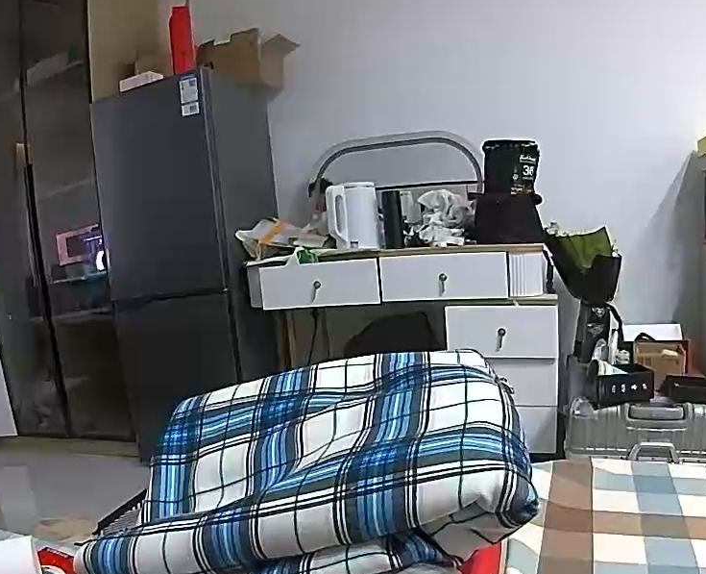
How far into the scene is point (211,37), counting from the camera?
213 cm
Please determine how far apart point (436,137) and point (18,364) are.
177 cm
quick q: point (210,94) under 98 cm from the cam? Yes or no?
No
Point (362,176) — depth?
200 cm
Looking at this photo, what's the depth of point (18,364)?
206 cm
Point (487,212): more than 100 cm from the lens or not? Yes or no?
Yes
